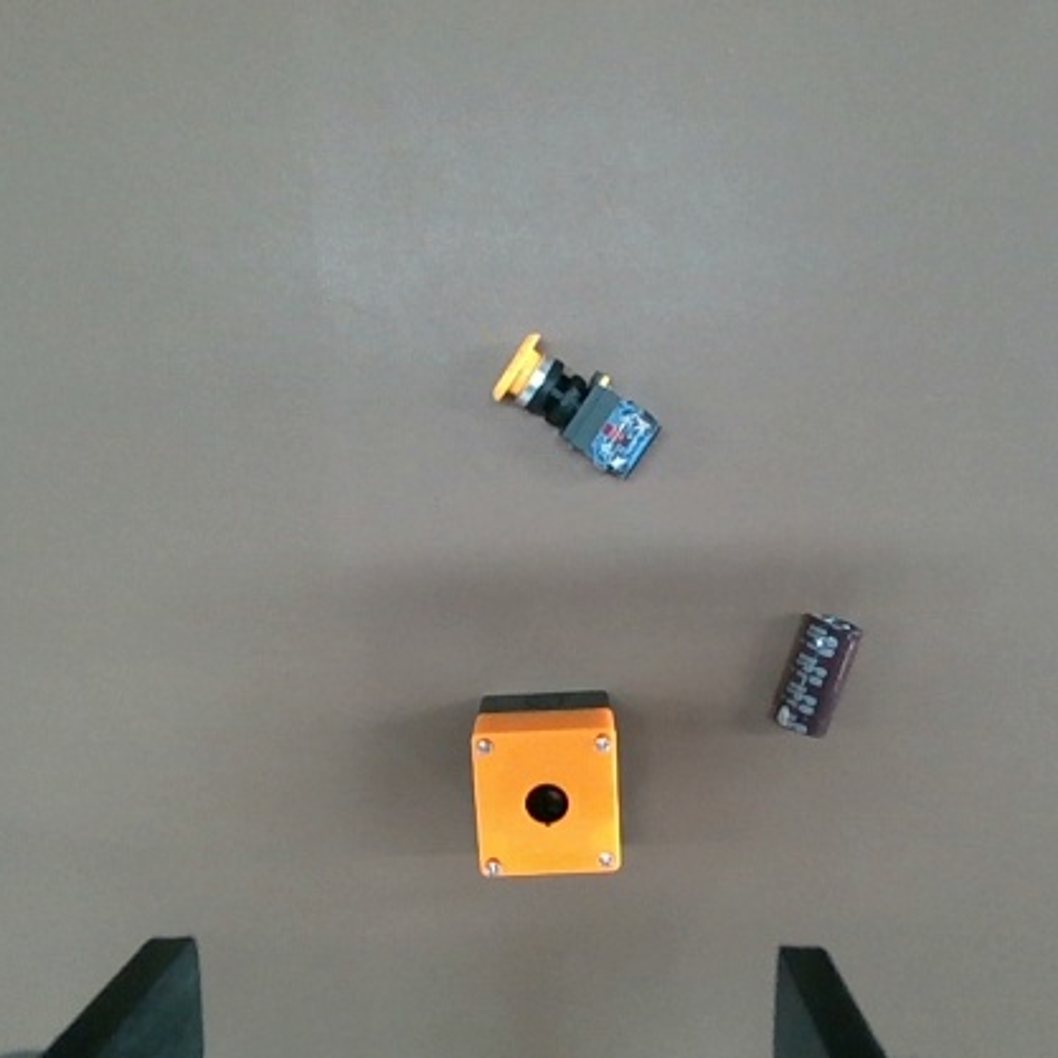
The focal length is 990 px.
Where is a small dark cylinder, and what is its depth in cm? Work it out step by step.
Pixel: (815, 673)
Endpoints: (794, 732), (835, 618)
Size in the image = sqrt((835 - 794)^2 + (732 - 618)^2) = 121 px
Real size: about 6.5 cm
Distance from the camera = focal length * real size / size in the image = 990 * 6.5 / 121 = 53.2 cm
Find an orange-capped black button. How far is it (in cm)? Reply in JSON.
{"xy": [577, 407], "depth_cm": 48.5}
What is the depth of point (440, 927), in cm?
58.2
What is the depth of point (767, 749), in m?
0.56
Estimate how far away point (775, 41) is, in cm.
47.0
